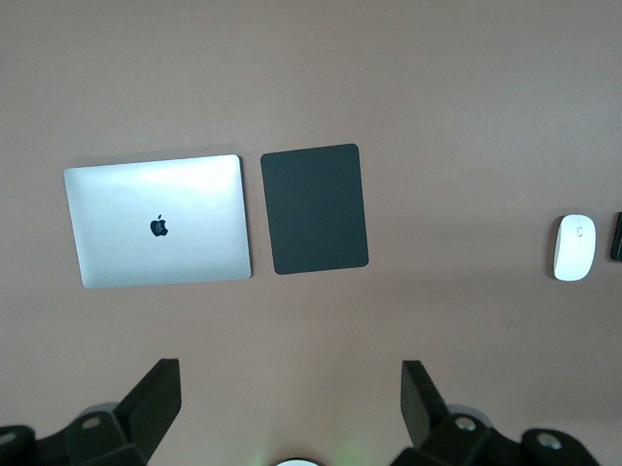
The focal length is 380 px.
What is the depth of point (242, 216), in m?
0.64
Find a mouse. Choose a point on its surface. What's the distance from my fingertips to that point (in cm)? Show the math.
Where the fingertips would meet: at (290, 379), depth ≈ 16.4 cm
Mouse: at (574, 247), depth ≈ 61.5 cm
Forward = object depth - fingertip depth = 61.5 - 16.4 = 45.1 cm
Right of the fingertips ≈ 44.0 cm
Down from the fingertips ≈ -4.6 cm
Distance = √(forward² + right² + down²) = √(45.1² + 44.0² + (-4.6)²) = 63.2 cm
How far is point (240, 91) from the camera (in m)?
0.62
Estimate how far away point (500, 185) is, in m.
0.63
